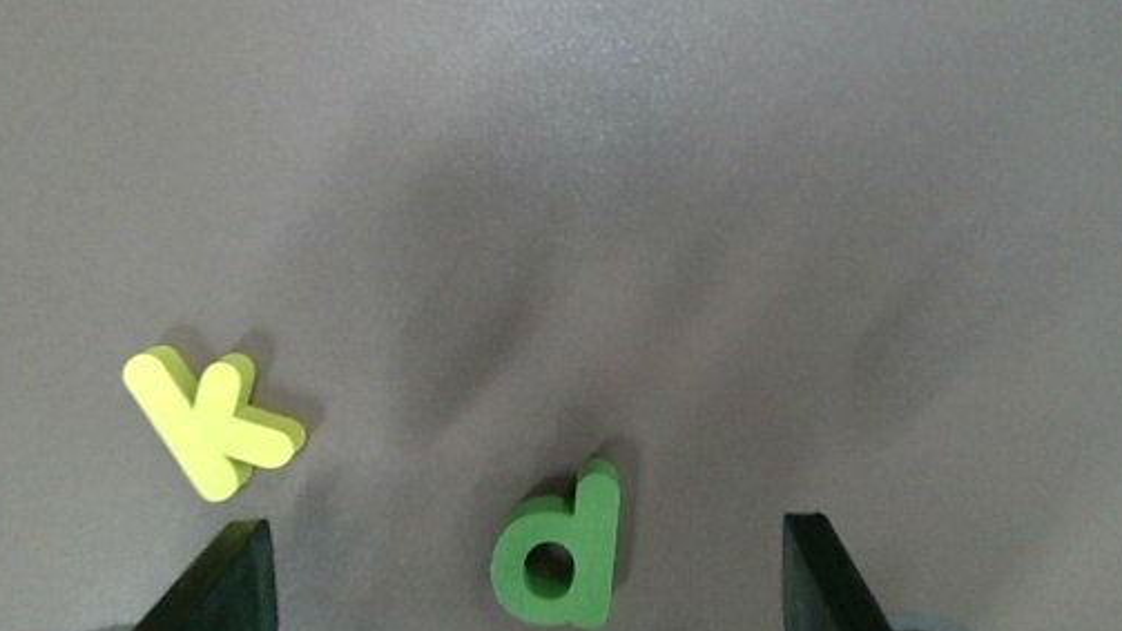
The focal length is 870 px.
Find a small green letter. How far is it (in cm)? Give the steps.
Pixel: (574, 591)
Opposite edges: (500, 536), (613, 546)
Apparent size = sqrt((613 - 500)^2 + (546 - 536)^2) = 113 px
Physical size: about 2.2 cm
Distance = focal length * physical size / apparent size = 870 * 2.2 / 113 = 16.9 cm
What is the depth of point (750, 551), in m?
0.176
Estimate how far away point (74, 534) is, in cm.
17.9
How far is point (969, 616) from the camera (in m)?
0.176
